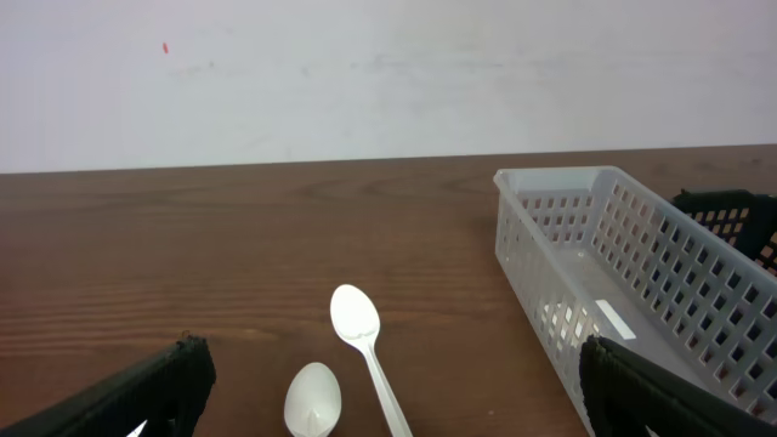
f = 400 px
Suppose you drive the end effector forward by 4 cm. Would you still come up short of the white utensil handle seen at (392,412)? Yes
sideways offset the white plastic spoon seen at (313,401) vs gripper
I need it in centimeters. Something like 5.1 cm to the left.
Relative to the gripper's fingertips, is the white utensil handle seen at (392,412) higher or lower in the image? The white utensil handle seen at (392,412) is lower in the image.
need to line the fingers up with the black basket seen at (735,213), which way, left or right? Right for the black basket seen at (735,213).
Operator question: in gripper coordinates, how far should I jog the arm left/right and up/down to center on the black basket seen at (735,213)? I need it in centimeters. The gripper should go 32.4 cm to the right and 8.4 cm down.
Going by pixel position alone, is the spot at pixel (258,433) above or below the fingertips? In the photo, the spot at pixel (258,433) is below the fingertips.
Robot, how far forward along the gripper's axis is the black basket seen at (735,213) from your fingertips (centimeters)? 26.3 cm along the approach axis.
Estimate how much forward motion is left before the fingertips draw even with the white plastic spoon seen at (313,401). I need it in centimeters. That'd be 11.1 cm.
